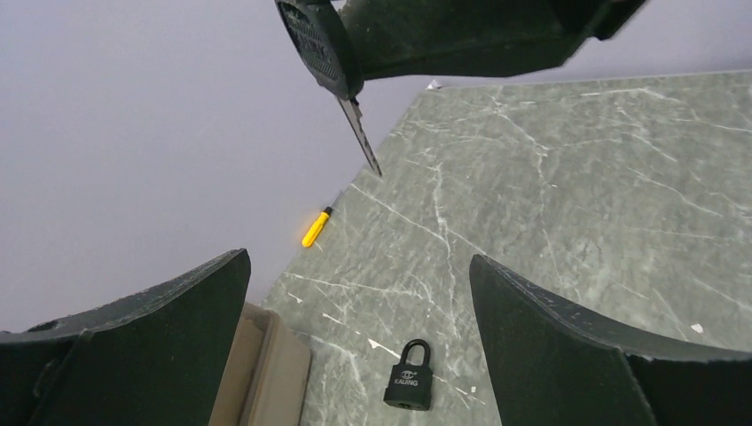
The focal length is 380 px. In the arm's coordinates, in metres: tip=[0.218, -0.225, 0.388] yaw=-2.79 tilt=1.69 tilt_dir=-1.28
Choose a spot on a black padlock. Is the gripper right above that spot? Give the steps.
Black padlock: pixel (411, 381)
Where the gripper would land: below the image
Error right in the image ~ -0.124 m
Error up in the image ~ 0.108 m
Image right, in the arm's axes = (cos(yaw), sin(yaw)) = (cos(-2.79), sin(-2.79)) = (-0.939, -0.344)
Image up, in the arm's axes = (-sin(yaw), cos(yaw)) = (0.344, -0.939)
Move = error right * image right + error up * image up = -0.124 * (-0.939, -0.344) + 0.108 * (0.344, -0.939) = (0.154, -0.059) m
New position = tip + move = (0.218, -0.225) + (0.154, -0.059) = (0.372, -0.284) m
Distance to move = sqrt(0.154**2 + (-0.059)**2) = 0.165 m
Lined up (within 0.02 m)? 0.165 >= 0.02, so no
